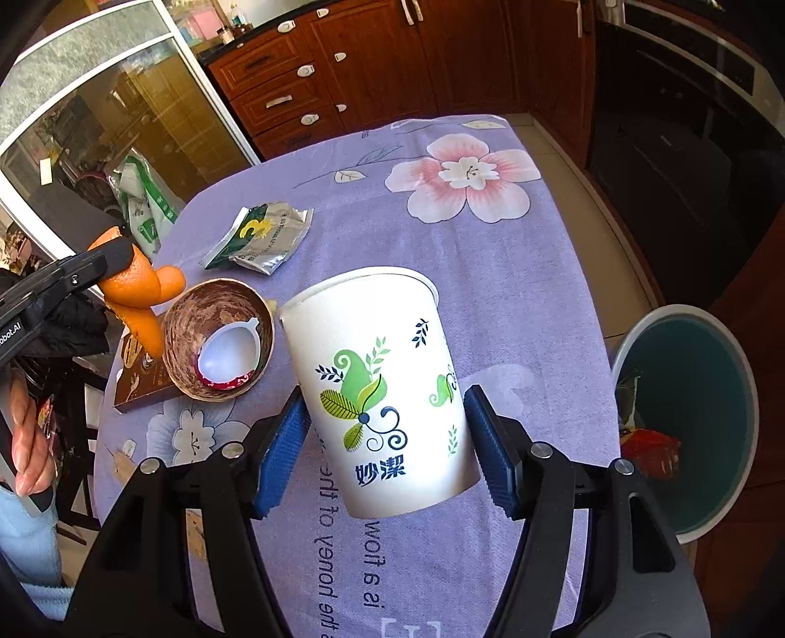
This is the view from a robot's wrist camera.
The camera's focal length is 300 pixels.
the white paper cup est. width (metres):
0.052
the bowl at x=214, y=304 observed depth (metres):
0.233
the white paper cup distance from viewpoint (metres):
0.090
